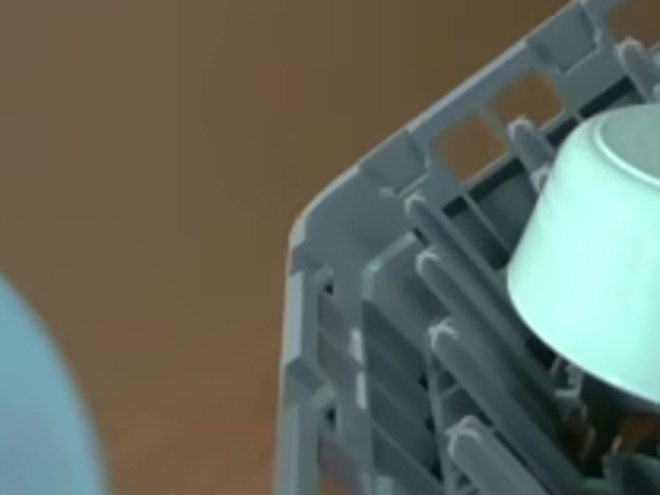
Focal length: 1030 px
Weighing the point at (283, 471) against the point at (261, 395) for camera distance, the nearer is the point at (283, 471).
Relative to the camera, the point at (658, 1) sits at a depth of forty-six centimetres.
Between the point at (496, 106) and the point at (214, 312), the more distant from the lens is the point at (214, 312).
